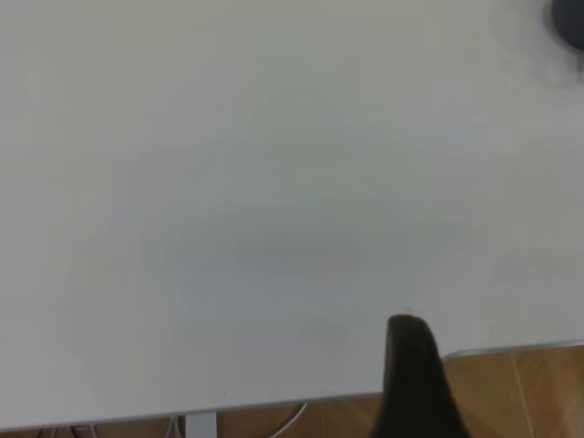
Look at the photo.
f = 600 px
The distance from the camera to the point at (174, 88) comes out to 57.9 cm.
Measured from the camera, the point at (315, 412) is 124.5 cm away.
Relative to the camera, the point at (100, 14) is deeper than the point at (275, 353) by 15.0 cm.
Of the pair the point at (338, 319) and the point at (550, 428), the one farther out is the point at (550, 428).
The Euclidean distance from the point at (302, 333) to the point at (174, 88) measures 26.9 cm.
